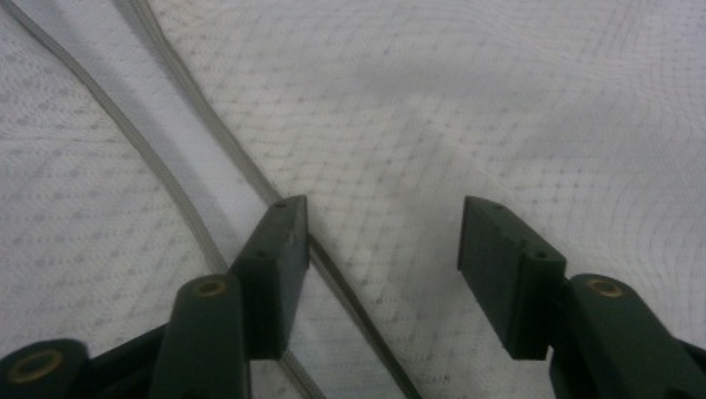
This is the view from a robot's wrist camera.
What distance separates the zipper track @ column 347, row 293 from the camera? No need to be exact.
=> 4 inches
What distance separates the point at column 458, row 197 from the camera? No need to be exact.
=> 5 inches
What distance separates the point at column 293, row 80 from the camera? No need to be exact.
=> 5 inches
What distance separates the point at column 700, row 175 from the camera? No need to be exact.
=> 6 inches
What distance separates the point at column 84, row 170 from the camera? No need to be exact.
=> 5 inches
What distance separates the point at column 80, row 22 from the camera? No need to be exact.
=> 5 inches
